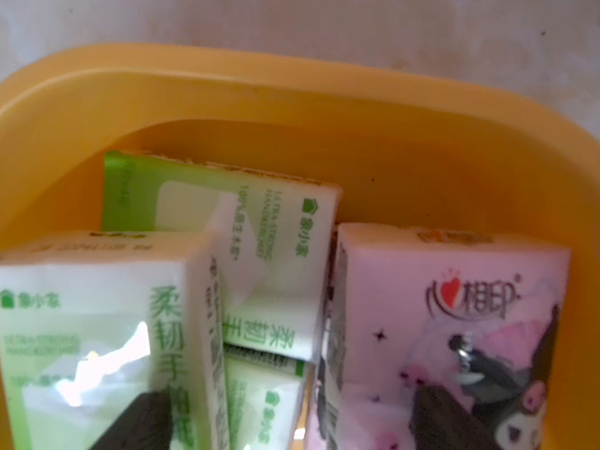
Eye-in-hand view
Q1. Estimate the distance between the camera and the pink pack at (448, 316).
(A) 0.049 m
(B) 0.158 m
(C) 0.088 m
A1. (C)

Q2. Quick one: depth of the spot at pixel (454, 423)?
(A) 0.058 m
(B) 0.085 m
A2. (B)

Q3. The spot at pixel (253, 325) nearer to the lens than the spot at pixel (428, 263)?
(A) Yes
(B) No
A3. (B)

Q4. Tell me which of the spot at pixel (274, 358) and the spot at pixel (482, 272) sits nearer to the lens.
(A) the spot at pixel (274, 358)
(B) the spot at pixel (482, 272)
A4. (B)

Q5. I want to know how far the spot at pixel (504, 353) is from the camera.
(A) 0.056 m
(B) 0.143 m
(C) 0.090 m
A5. (C)

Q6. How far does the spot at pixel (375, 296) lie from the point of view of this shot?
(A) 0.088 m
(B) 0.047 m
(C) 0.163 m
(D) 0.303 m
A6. (A)

